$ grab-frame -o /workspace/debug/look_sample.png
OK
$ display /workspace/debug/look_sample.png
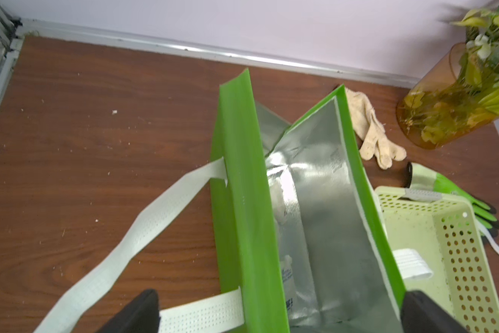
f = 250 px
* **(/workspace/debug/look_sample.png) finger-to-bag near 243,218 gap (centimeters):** 9.3
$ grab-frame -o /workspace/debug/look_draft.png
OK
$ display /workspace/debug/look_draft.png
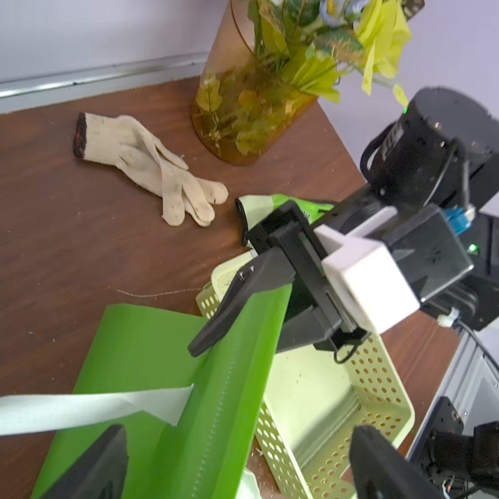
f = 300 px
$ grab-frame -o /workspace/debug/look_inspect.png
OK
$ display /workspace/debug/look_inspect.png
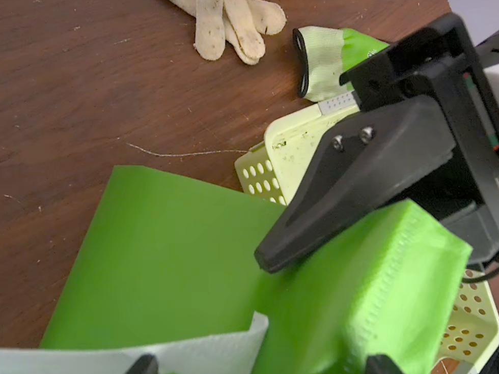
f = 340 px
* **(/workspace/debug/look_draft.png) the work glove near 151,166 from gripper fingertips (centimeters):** 37.7
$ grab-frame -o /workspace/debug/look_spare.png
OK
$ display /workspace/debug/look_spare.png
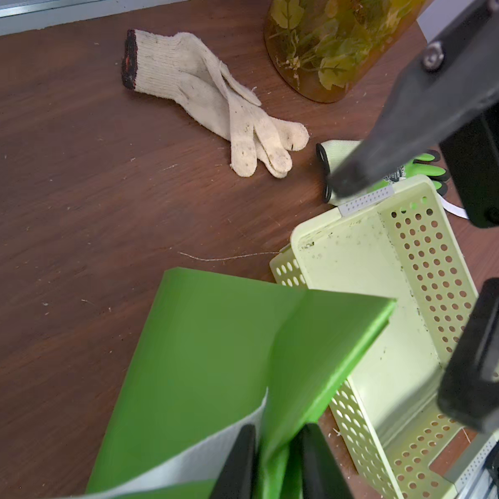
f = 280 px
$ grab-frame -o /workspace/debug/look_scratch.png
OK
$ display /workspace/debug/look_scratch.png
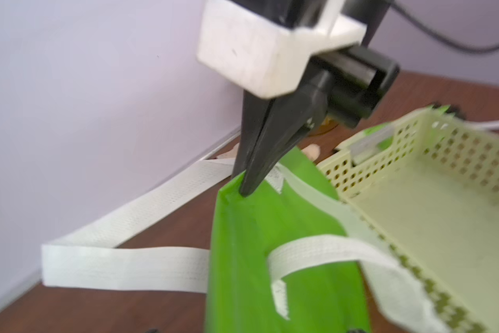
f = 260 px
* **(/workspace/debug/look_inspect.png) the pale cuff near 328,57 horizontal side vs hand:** right
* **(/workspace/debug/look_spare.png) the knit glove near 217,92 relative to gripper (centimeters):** left 6.5, up 11.2, forward 30.6
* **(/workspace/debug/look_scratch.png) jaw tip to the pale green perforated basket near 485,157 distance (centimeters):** 41.2
